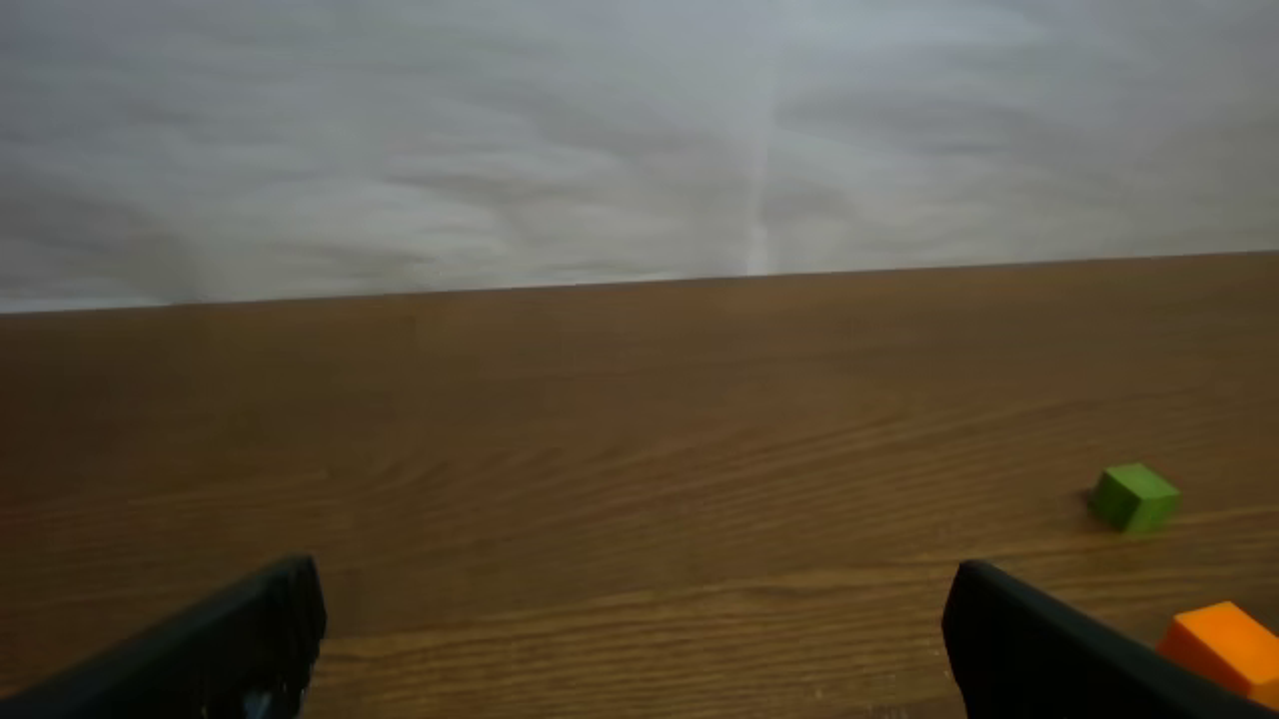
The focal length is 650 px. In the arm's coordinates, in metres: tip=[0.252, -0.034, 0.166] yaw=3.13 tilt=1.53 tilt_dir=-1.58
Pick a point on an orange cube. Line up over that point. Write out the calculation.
Orange cube: pixel (1220, 642)
Spot straight below the gripper: below the image
Offset right in the image ≈ 0.192 m
Offset up in the image ≈ 0.077 m
Image right, in the arm's axes = (cos(yaw), sin(yaw)) = (cos(3.13), sin(3.13)) = (-1.000, 0.012)
Image up, in the arm's axes = (-sin(yaw), cos(yaw)) = (-0.012, -1.000)
Move = offset right × image right + offset up × image up = 0.192 × (-1.000, 0.012) + 0.077 × (-0.012, -1.000) = (-0.193, -0.075) m
Target = tip + move = (0.252, -0.034) + (-0.193, -0.075) = (0.059, -0.109) m
Distance to move = √((-0.193)² + (-0.075)²) = 0.207 m
Lined up before moving (within 0.02 m)? 0.207 ≥ 0.02, so no
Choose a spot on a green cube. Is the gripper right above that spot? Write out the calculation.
Green cube: pixel (1134, 500)
Spot straight below the gripper: below the image
Offset right in the image ≈ 0.277 m
Offset up in the image ≈ 0.214 m
Image right, in the arm's axes = (cos(yaw), sin(yaw)) = (cos(3.13), sin(3.13)) = (-1.000, 0.012)
Image up, in the arm's axes = (-sin(yaw), cos(yaw)) = (-0.012, -1.000)
Move = offset right × image right + offset up × image up = 0.277 × (-1.000, 0.012) + 0.214 × (-0.012, -1.000) = (-0.280, -0.211) m
Target = tip + move = (0.252, -0.034) + (-0.280, -0.211) = (-0.028, -0.245) m
Distance to move = √((-0.280)² + (-0.211)²) = 0.351 m
Lined up (within 0.02 m)? 0.351 ≥ 0.02, so no
